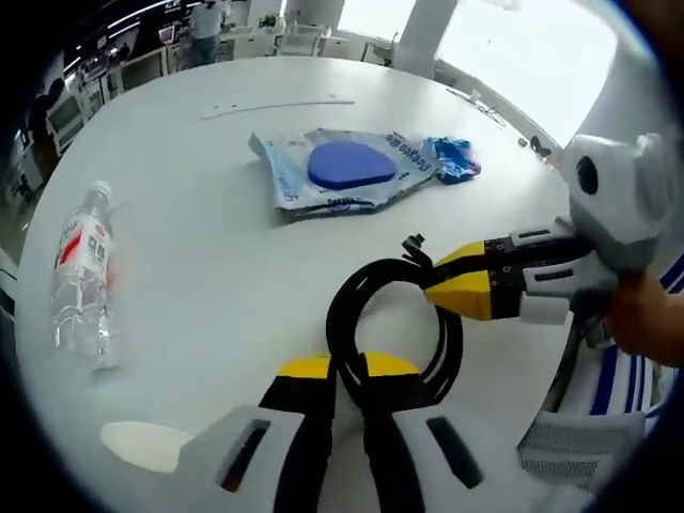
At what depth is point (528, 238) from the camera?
0.405 ft

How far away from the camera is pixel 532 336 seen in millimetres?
187

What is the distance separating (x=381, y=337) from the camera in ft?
0.505

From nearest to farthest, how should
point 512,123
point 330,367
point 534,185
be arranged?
point 330,367 → point 534,185 → point 512,123

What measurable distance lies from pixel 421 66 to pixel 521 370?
1.683 m

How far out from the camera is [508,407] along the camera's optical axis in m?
0.136

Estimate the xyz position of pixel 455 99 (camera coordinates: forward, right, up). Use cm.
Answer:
(81.6, 52.6, 75.5)

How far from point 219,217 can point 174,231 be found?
4.5 cm

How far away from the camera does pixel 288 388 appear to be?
0.069 metres

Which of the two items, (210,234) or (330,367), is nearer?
(330,367)

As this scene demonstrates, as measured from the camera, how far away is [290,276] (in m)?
0.162

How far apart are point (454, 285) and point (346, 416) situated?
4.28 inches

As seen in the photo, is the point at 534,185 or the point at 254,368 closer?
the point at 254,368

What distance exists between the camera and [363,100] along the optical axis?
1.326 ft

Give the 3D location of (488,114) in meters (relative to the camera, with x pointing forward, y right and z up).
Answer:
(0.931, 0.820, 0.811)

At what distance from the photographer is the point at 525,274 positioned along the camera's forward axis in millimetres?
101

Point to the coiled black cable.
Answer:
[390, 331]

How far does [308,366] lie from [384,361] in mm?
33
